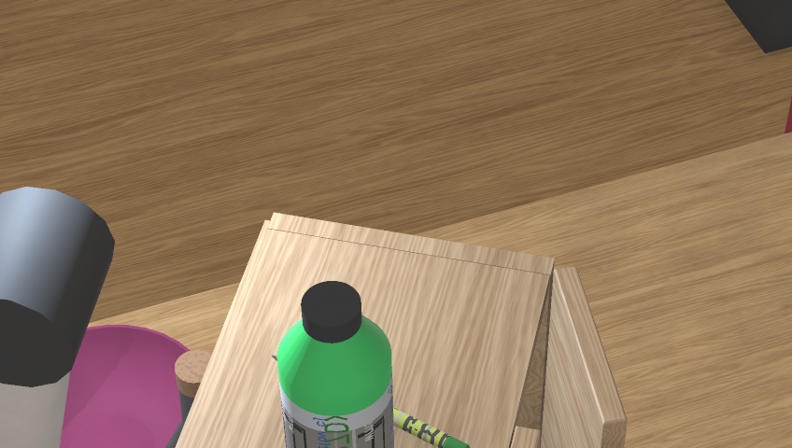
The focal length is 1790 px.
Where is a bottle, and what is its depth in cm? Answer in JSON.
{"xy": [335, 374], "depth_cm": 89.5}
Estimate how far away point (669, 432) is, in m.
1.586
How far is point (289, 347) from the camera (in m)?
0.908
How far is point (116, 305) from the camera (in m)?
2.702
